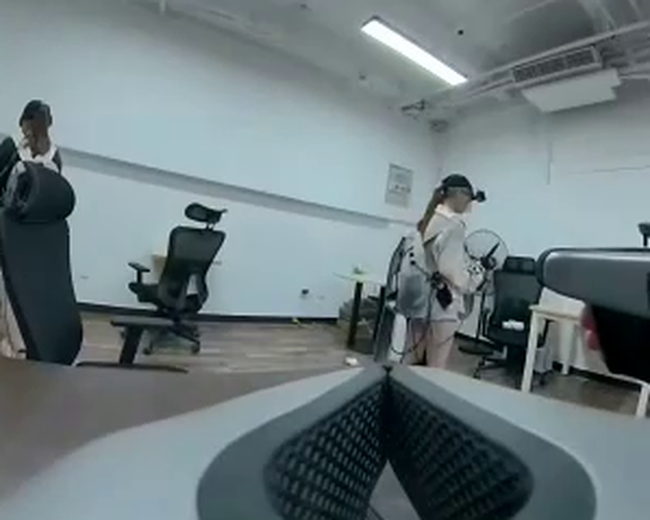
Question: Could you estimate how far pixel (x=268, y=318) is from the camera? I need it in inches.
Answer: That's 147.1 inches.

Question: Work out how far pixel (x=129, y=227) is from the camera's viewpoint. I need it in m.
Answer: Maybe 2.946 meters.

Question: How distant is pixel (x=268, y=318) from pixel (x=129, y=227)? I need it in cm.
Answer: Best guess: 171.8 centimeters.

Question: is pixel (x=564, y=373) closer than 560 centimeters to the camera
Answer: Yes.

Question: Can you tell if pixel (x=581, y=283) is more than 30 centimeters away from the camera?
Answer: No.

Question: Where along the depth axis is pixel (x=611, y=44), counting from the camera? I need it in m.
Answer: 1.824 meters.

